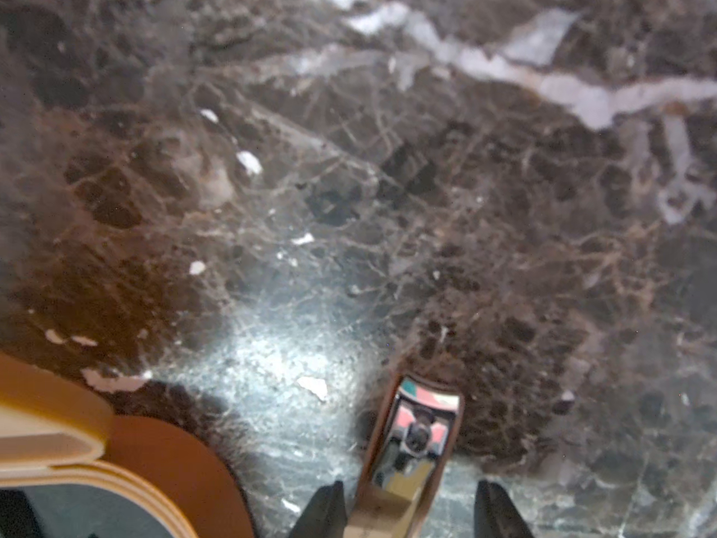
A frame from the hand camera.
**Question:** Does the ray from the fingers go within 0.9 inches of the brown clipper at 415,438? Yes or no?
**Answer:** Yes

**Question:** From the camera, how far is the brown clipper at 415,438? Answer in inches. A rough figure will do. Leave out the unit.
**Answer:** 4

